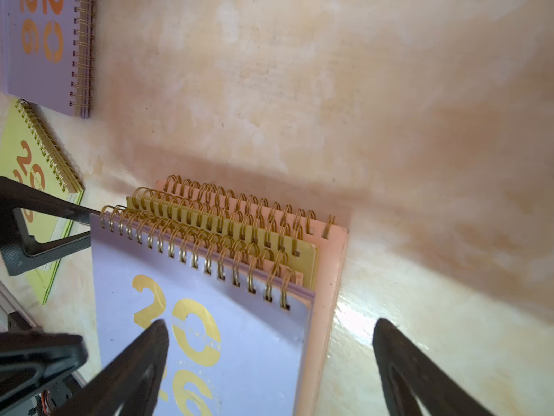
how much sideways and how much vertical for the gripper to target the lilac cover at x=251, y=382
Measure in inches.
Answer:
To point right at the lilac cover at x=251, y=382, I need to shift 0.4 inches to the left and 1.6 inches down.
